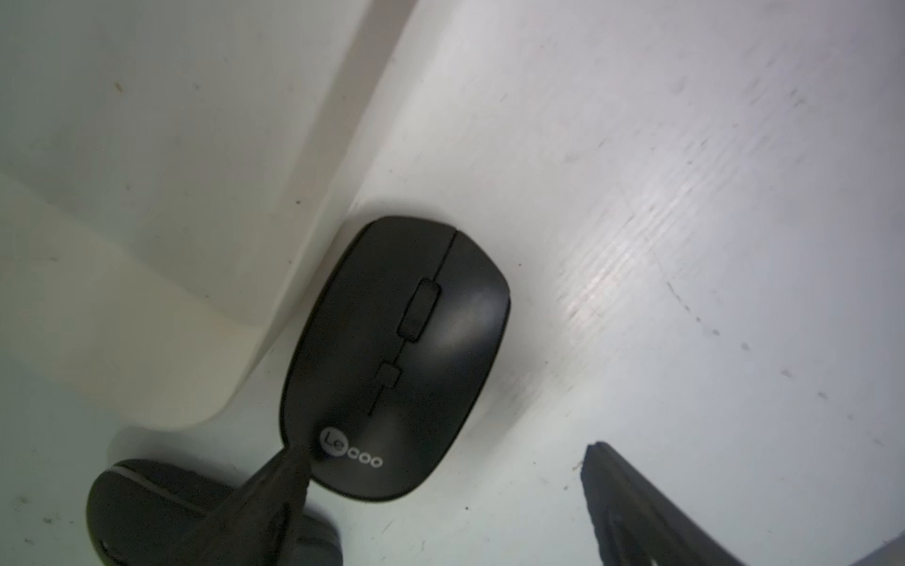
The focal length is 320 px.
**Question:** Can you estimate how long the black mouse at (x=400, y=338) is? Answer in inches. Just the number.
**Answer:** 3.6

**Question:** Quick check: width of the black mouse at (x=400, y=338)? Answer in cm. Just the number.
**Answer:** 5.8

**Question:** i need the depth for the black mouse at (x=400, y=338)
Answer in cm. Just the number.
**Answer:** 9.9

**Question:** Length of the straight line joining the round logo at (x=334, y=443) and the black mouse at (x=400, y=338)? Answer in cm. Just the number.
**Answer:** 4.0

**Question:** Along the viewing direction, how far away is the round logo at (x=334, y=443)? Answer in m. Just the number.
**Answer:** 0.103

